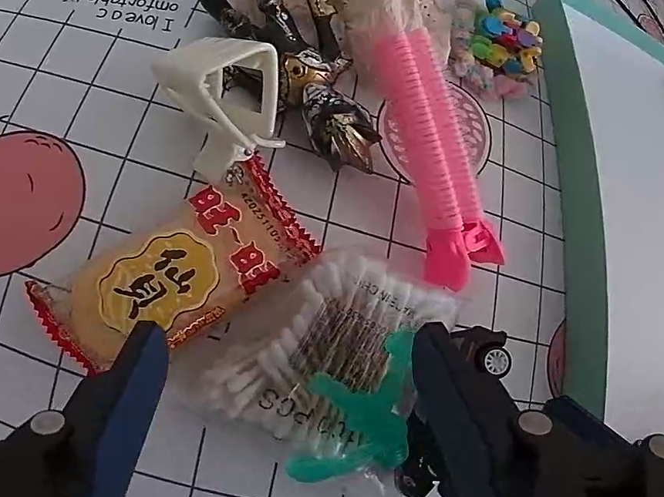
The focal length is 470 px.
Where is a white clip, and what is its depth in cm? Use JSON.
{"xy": [192, 70], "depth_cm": 14.7}
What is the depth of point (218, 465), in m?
0.156
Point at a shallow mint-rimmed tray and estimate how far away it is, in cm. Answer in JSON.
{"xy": [658, 255], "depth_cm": 23.8}
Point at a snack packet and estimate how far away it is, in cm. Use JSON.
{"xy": [234, 237], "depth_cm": 16.0}
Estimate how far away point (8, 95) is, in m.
0.184
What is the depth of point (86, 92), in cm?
19.3
